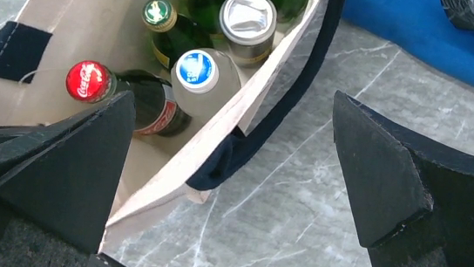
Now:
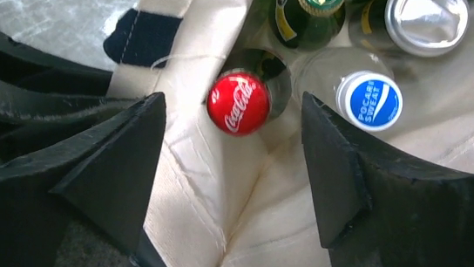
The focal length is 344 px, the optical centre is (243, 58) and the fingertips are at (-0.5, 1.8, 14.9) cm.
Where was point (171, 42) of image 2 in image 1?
[40, 55]
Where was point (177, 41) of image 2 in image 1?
[46, 55]
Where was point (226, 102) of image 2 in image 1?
[76, 79]
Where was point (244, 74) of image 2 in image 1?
[86, 60]
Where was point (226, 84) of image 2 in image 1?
[75, 69]
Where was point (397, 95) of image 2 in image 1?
[209, 59]
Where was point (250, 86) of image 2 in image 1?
[90, 66]
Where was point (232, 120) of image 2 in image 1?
[82, 90]
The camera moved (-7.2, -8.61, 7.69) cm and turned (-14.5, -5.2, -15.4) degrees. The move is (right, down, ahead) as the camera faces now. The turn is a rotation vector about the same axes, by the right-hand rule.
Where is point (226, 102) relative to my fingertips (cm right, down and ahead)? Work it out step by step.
In image 1: (76, 79)
Lens distortion: small
Without the rotation = (76, 79) rotated by (14.5, 5.2, 15.4) degrees = (120, -48)
Shift in y = -48 − 102 = -150 px
Pixels from centre = -48 − 58 = -106 px
Depth = (focal length × move down − pixels from centre × move ahead) / shift = (344 × (-8.61) − (-106) × 7.69) / (-150) = (-2961.84 − (-815.14)) / (-150) = -2146.7 / (-150) = 14.3 cm
Right of the camera = (x − centre x) × depth / focal length = (226 − 243) × 14.3 / 344 = -0.7 cm
Down from the camera = (y − centre y) × depth / focal length = (102 − 58) × 14.3 / 344 = 1.8 cm
Offset = (right, down, depth) − fingertips = (-0.7, 1.8, 14.3) − (-0.5, 1.8, 14.9) = (-0.2, 0.0, -0.6) cm
Between the fingers? yes
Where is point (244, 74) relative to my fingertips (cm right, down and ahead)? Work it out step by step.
In image 1: (86, 60)
Lens distortion: small
Without the rotation = (86, 60) rotated by (14.5, 5.2, 15.4) degrees = (133, -65)
Shift in y = -65 − 74 = -139 px
Pixels from centre = -65 − 58 = -123 px
Depth = (focal length × move down − pixels from centre × move ahead) / shift = (344 × (-8.61) − (-123) × 7.69) / (-139) = (-2961.84 − (-945.87)) / (-139) = -2015.97 / (-139) = 14.5 cm
Right of the camera = (x − centre x) × depth / focal length = (244 − 243) × 14.5 / 344 = 0.0 cm
Down from the camera = (y − centre y) × depth / focal length = (74 − 58) × 14.5 / 344 = 0.7 cm
Offset = (right, down, depth) − fingertips = (0.0, 0.7, 14.5) − (-0.5, 1.8, 14.9) = (0.5, -1.1, -0.4) cm
Between the fingers? maybe
